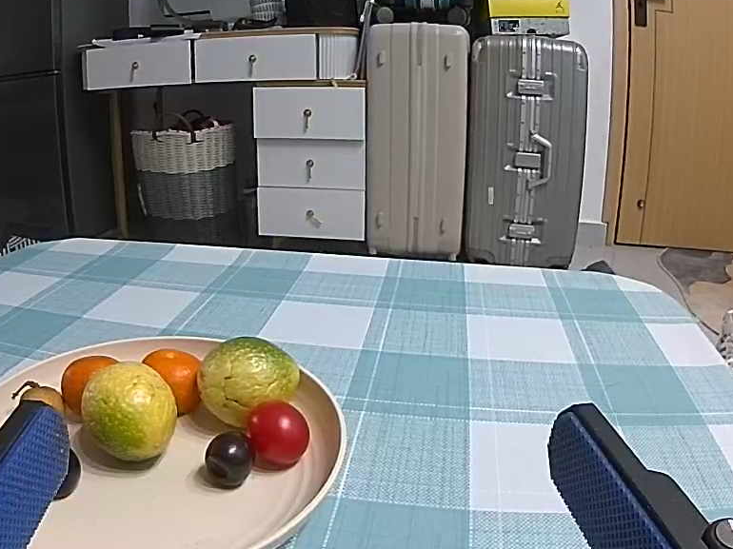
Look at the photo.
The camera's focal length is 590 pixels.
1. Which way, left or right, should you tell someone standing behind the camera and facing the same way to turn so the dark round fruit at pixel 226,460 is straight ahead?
left
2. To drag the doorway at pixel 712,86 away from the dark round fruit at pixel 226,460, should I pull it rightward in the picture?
yes
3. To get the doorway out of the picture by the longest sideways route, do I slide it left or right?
left
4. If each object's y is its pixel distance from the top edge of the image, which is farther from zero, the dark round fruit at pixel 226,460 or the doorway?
the dark round fruit
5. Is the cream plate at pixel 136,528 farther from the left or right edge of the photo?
right
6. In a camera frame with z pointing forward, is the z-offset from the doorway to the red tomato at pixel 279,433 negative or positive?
negative
